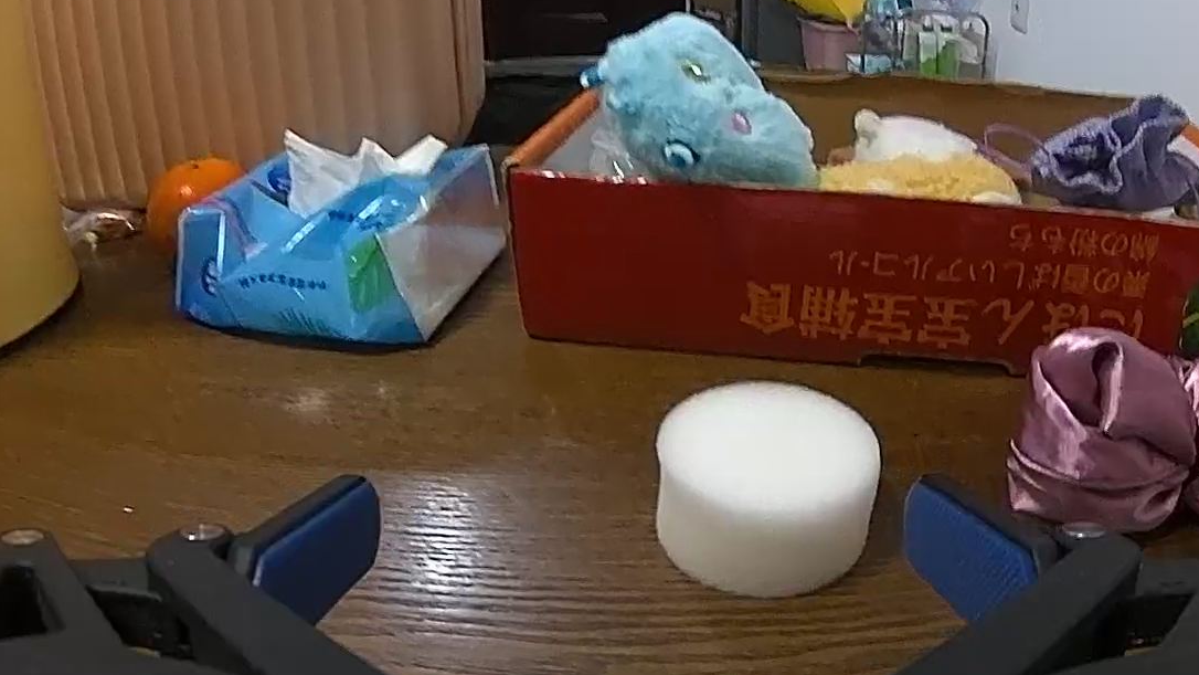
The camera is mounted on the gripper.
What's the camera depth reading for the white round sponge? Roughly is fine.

The white round sponge sits about 21 cm away.

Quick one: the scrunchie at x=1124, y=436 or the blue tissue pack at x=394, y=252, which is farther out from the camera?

The blue tissue pack is further away.

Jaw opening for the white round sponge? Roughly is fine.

roughly 6 cm

